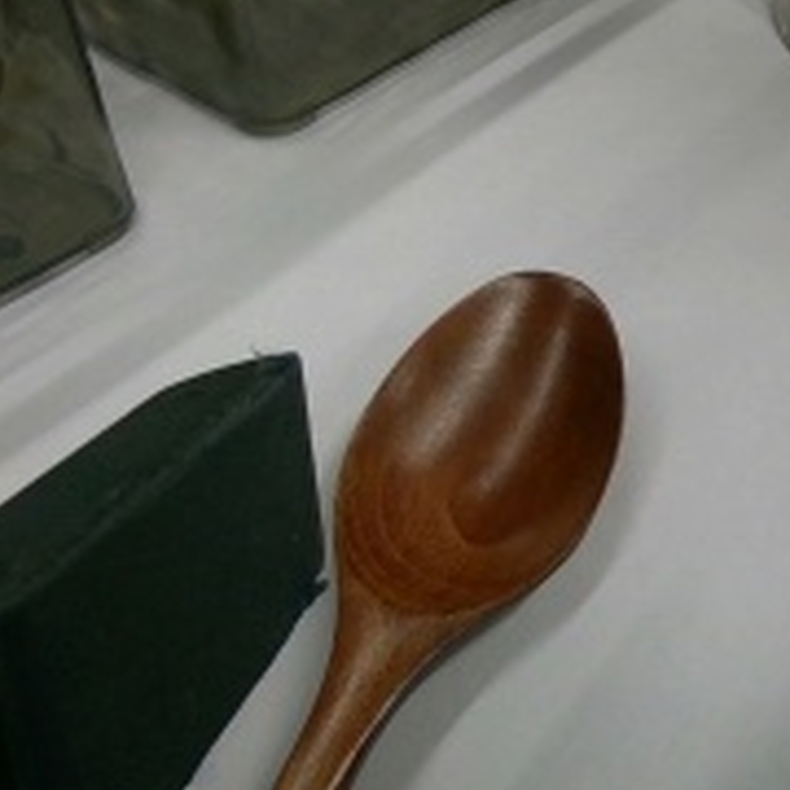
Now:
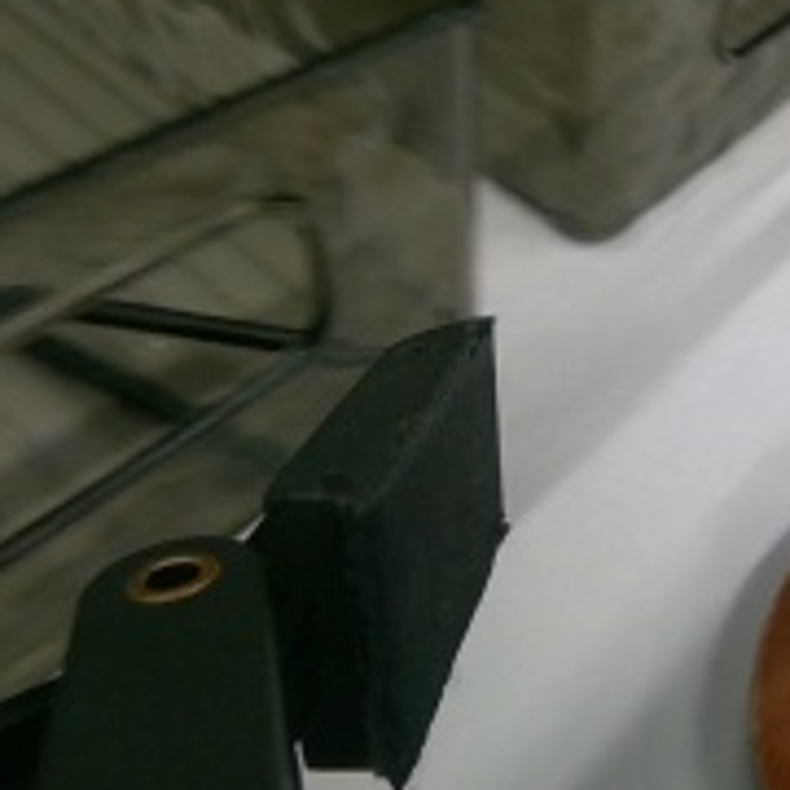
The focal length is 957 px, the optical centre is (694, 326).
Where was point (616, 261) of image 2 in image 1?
[294, 150]
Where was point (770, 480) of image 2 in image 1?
[415, 317]
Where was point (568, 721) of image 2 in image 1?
hidden
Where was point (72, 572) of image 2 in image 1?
out of view
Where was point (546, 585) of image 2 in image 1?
hidden
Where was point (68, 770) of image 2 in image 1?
on the gripper
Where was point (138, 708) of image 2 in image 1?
on the gripper
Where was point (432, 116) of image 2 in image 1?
out of view
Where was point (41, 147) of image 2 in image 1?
out of view
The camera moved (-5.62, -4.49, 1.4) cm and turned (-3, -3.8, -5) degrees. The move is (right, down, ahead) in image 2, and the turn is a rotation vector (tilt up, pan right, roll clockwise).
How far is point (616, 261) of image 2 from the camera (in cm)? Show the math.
In image 1: (294, 150)
Lens distortion: small
Corrected for the turn = (294, 150) rotated by (3, 3.8, 5) degrees = (381, 71)
Shift in x = 381 − 616 = -235 px
Pixels from centre = 381 − 694 = -313 px
Depth = (focal length × move right − pixels from centre × move ahead) ÷ shift = (957 × (-5.62) − (-313) × 1.4) ÷ (-235) = (-5378.34 − (-438.2)) ÷ (-235) = -4940.14 ÷ (-235) = 21.0 cm
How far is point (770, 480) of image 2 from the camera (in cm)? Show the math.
In image 1: (415, 317)
Lens distortion: small
Corrected for the turn = (415, 317) rotated by (3, 3.8, 5) degrees = (486, 246)
Shift in x = 486 − 770 = -284 px
Pixels from centre = 486 − 694 = -208 px
Depth = (focal length × move right − pixels from centre × move ahead) ÷ shift = (957 × (-5.62) − (-208) × 1.4) ÷ (-284) = (-5378.34 − (-291.2)) ÷ (-284) = -5087.14 ÷ (-284) = 17.9 cm
